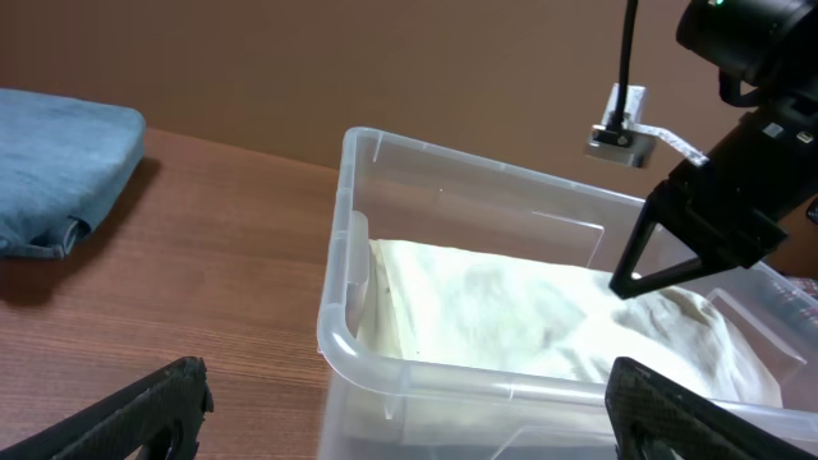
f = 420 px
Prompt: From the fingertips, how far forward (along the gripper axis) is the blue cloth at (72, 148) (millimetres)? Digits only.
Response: 294

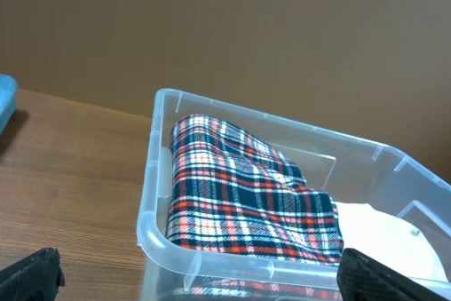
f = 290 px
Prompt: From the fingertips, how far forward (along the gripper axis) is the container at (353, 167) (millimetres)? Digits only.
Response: 335

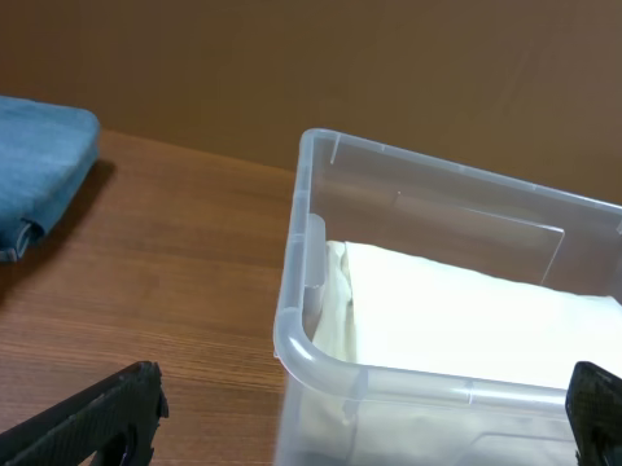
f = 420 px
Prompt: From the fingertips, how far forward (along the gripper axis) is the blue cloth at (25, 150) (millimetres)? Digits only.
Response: 293

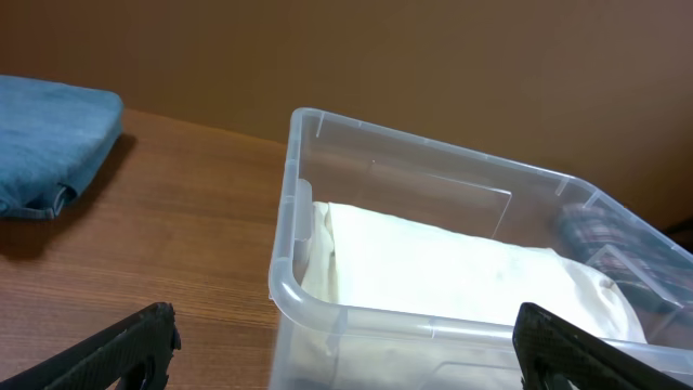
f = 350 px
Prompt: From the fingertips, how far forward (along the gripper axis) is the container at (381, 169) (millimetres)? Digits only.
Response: 309

